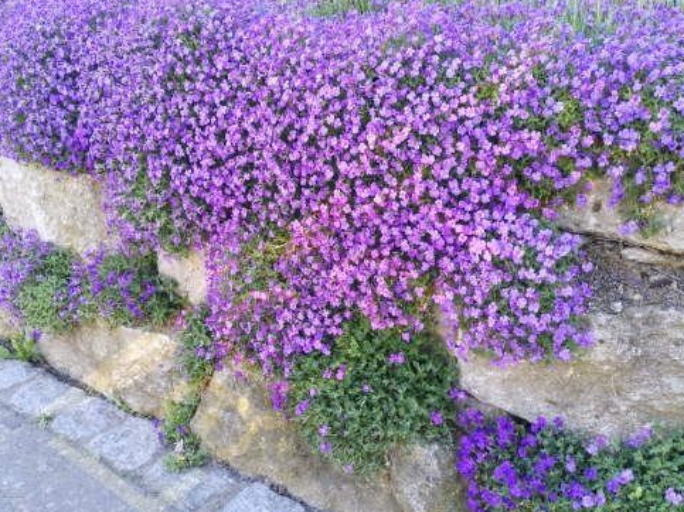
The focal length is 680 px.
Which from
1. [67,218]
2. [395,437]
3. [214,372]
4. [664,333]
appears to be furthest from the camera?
[67,218]

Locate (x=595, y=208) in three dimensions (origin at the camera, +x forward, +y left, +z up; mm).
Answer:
(2185, -819, 153)

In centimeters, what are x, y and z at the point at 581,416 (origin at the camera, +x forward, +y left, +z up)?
(226, -80, -54)

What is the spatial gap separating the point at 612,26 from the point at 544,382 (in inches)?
55.0

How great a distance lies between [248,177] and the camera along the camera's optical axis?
2593 mm

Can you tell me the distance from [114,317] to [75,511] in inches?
35.5

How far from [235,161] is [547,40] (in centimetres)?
120

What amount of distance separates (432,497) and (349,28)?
5.94 ft

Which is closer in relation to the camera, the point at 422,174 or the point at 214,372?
the point at 422,174

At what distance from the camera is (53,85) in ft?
11.1

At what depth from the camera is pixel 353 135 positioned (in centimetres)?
235

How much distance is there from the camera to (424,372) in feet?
8.11

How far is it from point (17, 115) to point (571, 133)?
2.77 metres

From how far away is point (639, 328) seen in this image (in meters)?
2.10

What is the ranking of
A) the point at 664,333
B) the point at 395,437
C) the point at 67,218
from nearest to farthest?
the point at 664,333, the point at 395,437, the point at 67,218

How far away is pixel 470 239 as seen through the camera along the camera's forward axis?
2.23 meters

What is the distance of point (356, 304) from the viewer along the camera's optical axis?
251 centimetres

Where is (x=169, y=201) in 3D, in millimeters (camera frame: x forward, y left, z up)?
(2922, 742, 234)

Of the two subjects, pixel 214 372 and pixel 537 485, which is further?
pixel 214 372

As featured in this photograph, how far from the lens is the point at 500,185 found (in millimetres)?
2215

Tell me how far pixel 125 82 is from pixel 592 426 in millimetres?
2374

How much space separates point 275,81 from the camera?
8.14 ft

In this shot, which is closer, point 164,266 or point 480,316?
point 480,316
